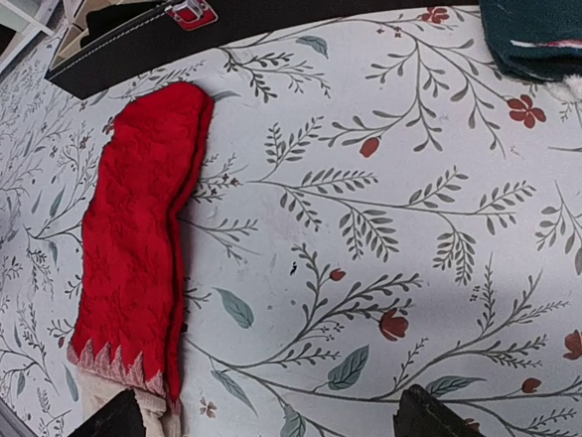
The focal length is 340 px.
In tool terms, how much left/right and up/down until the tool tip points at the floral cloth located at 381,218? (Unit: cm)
About 4.8 centimeters right and 3.5 centimeters up.
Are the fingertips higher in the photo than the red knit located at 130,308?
No.
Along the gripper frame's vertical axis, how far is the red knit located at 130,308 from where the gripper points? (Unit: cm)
The up/down offset of the red knit located at 130,308 from the tool axis, in the gripper's own frame, is 2.0 centimeters down.
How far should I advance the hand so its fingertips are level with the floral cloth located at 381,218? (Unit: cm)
Roughly 6.6 centimeters.
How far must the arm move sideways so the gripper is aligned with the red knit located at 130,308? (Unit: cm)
Roughly 7.4 centimeters left for the red knit located at 130,308.
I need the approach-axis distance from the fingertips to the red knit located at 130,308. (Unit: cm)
It's 7.5 centimeters.
